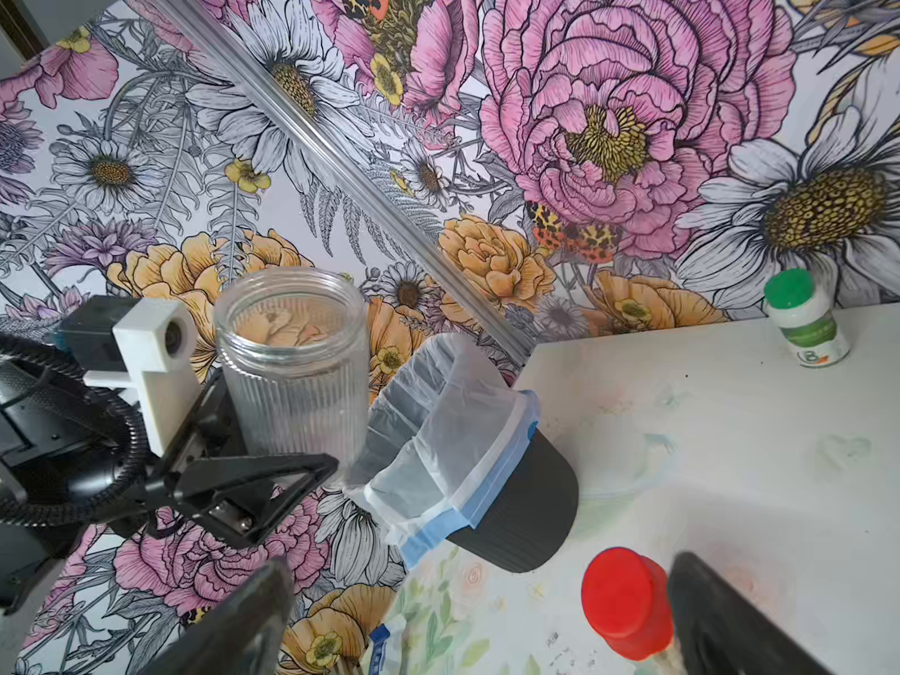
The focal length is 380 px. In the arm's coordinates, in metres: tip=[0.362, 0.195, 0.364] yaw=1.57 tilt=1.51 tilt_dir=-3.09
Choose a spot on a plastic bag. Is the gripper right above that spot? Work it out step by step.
Plastic bag: at (453, 435)
Where the gripper would land: below the picture
Offset right in the picture ~ -0.145 m
Offset up in the picture ~ 0.241 m
Picture right, in the arm's axes = (cos(yaw), sin(yaw)) = (cos(1.57), sin(1.57)) = (0.001, 1.000)
Picture up, in the arm's axes = (-sin(yaw), cos(yaw)) = (-1.000, 0.001)
Move = offset right * picture right + offset up * picture up = -0.145 * (0.001, 1.000) + 0.241 * (-1.000, 0.001) = (-0.241, -0.145) m
Target = tip + move = (0.362, 0.195) + (-0.241, -0.145) = (0.121, 0.050) m
Length of the move = sqrt((-0.241)**2 + (-0.145)**2) = 0.281 m
Lined up (within 0.02 m)? 0.281 >= 0.02, so no
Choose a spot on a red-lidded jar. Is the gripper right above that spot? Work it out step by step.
Red-lidded jar: at (628, 604)
Where the gripper would land: below the picture
Offset right in the picture ~ -0.065 m
Offset up in the picture ~ 0.102 m
Picture right, in the arm's axes = (cos(yaw), sin(yaw)) = (cos(1.57), sin(1.57)) = (0.001, 1.000)
Picture up, in the arm's axes = (-sin(yaw), cos(yaw)) = (-1.000, 0.001)
Move = offset right * picture right + offset up * picture up = -0.065 * (0.001, 1.000) + 0.102 * (-1.000, 0.001) = (-0.102, -0.065) m
Target = tip + move = (0.362, 0.195) + (-0.102, -0.065) = (0.260, 0.130) m
Length of the move = sqrt((-0.102)**2 + (-0.065)**2) = 0.121 m
Lined up (within 0.02 m)? 0.121 >= 0.02, so no
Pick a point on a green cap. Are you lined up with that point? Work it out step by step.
Green cap: at (789, 289)
Where the gripper would land: below the picture
Offset right in the picture ~ 0.185 m
Offset up in the picture ~ 0.303 m
Picture right, in the arm's axes = (cos(yaw), sin(yaw)) = (cos(1.57), sin(1.57)) = (0.001, 1.000)
Picture up, in the arm's axes = (-sin(yaw), cos(yaw)) = (-1.000, 0.001)
Move = offset right * picture right + offset up * picture up = 0.185 * (0.001, 1.000) + 0.303 * (-1.000, 0.001) = (-0.303, 0.185) m
Target = tip + move = (0.362, 0.195) + (-0.303, 0.185) = (0.059, 0.380) m
Length of the move = sqrt((-0.303)**2 + 0.185**2) = 0.355 m
Lined up (within 0.02 m)? 0.355 >= 0.02, so no
